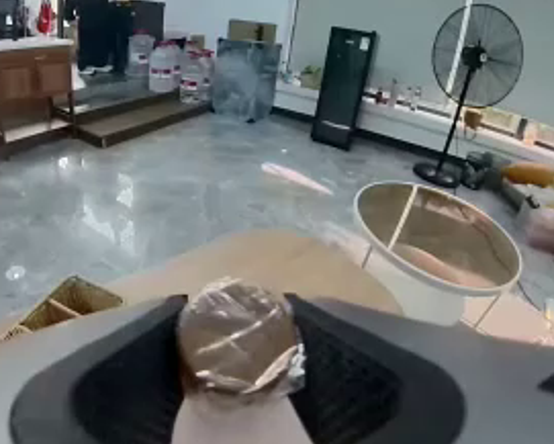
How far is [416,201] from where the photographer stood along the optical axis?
135.0cm

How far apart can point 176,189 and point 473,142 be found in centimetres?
282.7

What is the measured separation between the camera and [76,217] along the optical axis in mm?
1428

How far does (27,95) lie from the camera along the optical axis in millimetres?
1540

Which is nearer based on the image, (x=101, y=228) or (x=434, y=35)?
(x=101, y=228)

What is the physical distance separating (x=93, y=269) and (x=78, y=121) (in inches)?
60.15

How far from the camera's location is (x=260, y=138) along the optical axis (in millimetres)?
2790

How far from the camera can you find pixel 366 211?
1211 millimetres

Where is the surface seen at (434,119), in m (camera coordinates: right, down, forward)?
(1.625, -0.957, 2.897)

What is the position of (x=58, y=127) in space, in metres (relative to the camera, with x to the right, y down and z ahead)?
(-1.710, -0.666, 1.961)

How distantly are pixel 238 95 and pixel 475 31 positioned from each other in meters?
2.284

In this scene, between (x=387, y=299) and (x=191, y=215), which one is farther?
(x=191, y=215)

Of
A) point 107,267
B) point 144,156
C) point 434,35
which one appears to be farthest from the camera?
point 434,35

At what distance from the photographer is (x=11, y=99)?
4.775 ft

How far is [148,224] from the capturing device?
153.7 cm

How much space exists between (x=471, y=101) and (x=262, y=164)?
1.797 m

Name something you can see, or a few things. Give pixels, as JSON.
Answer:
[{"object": "small container", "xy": [240, 340]}]

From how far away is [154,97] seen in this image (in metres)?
2.736
